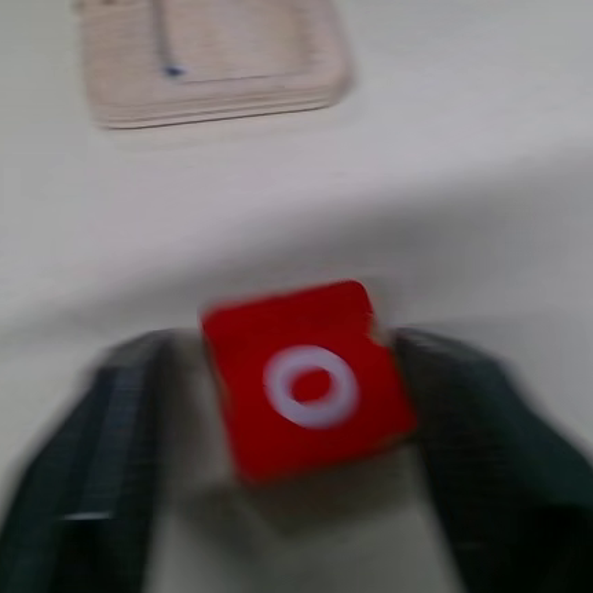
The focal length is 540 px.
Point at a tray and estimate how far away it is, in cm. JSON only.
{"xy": [207, 54], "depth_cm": 12.9}
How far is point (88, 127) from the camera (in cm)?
12.2
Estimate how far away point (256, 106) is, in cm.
12.7
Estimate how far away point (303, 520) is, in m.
0.095
